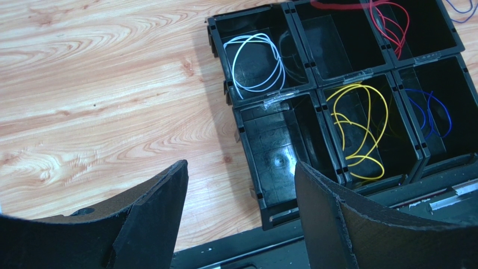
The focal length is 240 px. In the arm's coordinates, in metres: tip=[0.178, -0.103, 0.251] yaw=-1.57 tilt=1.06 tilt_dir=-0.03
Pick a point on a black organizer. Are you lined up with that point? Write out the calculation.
Black organizer: pixel (288, 131)
Spot straight below the gripper: (232, 175)
Error right in the image ≈ 0.090 m
Error up in the image ≈ 0.075 m
Image right, in the arm's axes = (cos(yaw), sin(yaw)) = (cos(-1.57), sin(-1.57)) = (0.001, -1.000)
Image up, in the arm's axes = (-sin(yaw), cos(yaw)) = (1.000, 0.001)
Move = error right · image right + error up · image up = 0.090 · (0.001, -1.000) + 0.075 · (1.000, 0.001) = (0.075, -0.090) m
Goal = tip + move = (0.178, -0.103) + (0.075, -0.090) = (0.253, -0.193) m
Distance to move = √(0.075² + (-0.090)²) = 0.117 m
Lined up (within 0.02 m)? 0.117 ≥ 0.02, so no
